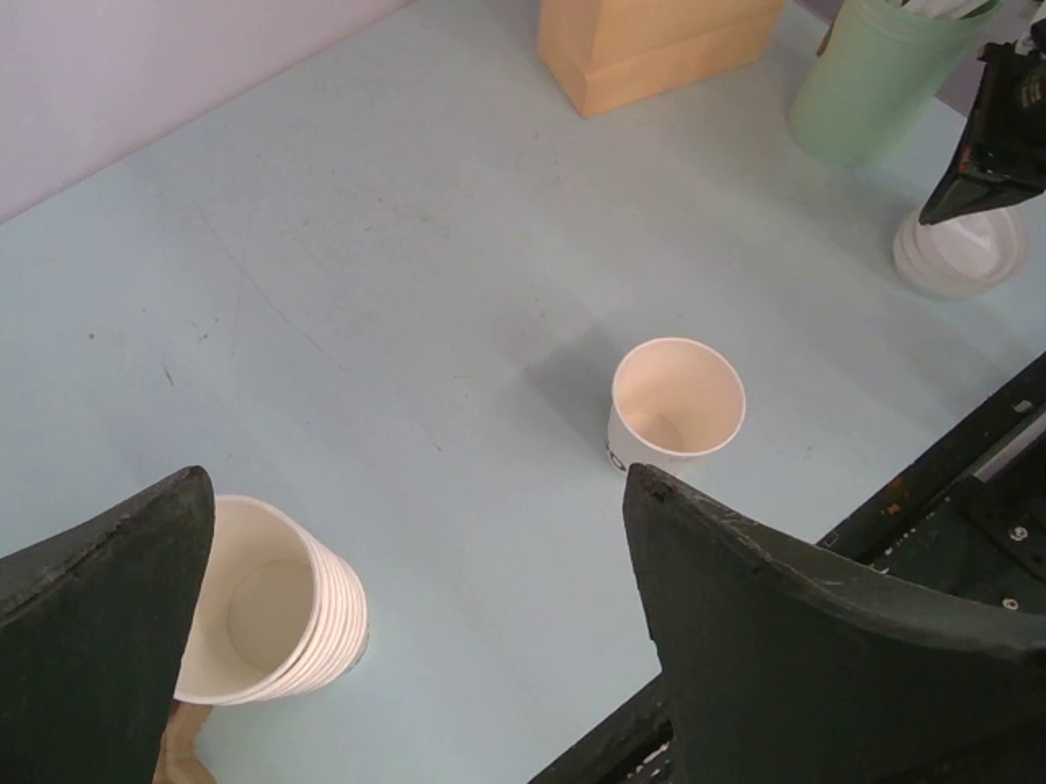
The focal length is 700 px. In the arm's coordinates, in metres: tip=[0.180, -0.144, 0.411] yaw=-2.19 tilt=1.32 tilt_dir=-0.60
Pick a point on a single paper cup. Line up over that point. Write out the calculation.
Single paper cup: pixel (675, 409)
Spot straight below the gripper: (461, 649)
Offset right in the image ≈ 0.172 m
Offset up in the image ≈ 0.172 m
Image right, in the arm's axes = (cos(yaw), sin(yaw)) = (cos(-2.19), sin(-2.19)) = (-0.580, -0.814)
Image up, in the arm's axes = (-sin(yaw), cos(yaw)) = (0.814, -0.580)
Move = offset right × image right + offset up × image up = 0.172 × (-0.580, -0.814) + 0.172 × (0.814, -0.580) = (0.040, -0.240) m
New position = tip + move = (0.180, -0.144) + (0.040, -0.240) = (0.220, -0.384) m
Distance to move = √(0.040² + (-0.240)²) = 0.243 m
Lined up already (within 0.02 m)? 0.243 ≥ 0.02, so no
